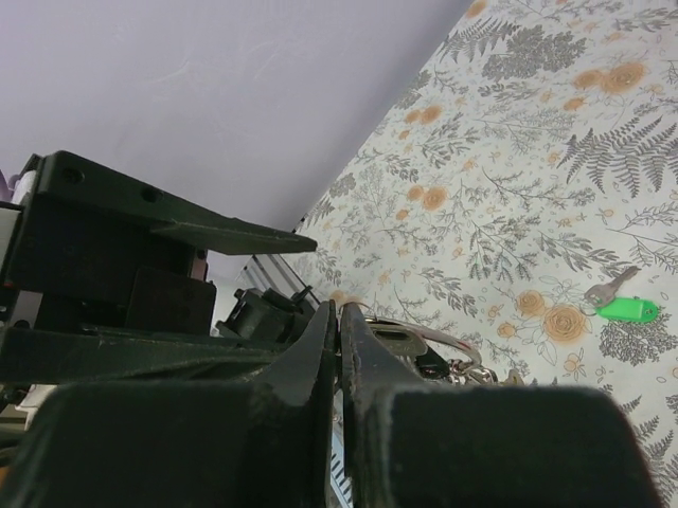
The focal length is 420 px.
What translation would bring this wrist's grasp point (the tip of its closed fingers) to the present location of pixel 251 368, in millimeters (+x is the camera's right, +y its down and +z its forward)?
(-38, 28, 27)

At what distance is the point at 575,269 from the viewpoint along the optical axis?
0.424 m

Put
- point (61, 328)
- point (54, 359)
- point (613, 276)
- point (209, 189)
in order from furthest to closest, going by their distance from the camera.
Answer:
point (209, 189), point (613, 276), point (61, 328), point (54, 359)

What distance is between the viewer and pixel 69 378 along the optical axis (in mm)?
161

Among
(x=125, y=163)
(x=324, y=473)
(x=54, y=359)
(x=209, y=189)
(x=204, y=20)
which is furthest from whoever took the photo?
(x=209, y=189)

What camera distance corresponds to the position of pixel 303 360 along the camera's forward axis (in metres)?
0.091

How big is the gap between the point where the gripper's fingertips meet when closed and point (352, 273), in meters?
0.496

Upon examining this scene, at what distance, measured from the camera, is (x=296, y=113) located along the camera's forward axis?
776mm

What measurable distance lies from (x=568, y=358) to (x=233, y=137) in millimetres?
627

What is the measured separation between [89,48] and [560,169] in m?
0.668

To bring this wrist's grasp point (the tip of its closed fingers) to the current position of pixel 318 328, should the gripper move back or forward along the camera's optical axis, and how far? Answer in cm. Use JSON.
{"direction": "back", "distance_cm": 3.5}

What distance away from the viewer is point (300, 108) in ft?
2.543

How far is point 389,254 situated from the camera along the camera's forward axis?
610 mm

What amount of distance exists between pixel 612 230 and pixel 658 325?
0.349 ft

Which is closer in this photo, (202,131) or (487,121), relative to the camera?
(487,121)

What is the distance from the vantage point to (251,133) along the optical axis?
757 millimetres

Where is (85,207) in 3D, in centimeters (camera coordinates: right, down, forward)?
(-11.4, -2.3, 18.2)

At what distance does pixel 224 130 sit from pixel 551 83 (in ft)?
1.718

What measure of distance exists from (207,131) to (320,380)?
0.724 m

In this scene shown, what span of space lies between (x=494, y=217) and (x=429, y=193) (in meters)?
0.121

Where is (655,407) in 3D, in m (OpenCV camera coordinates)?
(0.254, 0.121, 0.333)

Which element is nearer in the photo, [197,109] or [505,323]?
[505,323]

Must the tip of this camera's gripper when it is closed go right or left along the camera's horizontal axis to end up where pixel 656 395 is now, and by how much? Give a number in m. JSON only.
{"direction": "right", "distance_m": 0.258}

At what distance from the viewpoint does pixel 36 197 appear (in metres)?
0.172

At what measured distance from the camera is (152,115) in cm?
67.2

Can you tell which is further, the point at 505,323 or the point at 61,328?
the point at 505,323

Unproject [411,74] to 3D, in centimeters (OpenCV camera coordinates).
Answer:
(14.1, -37.7, 84.4)
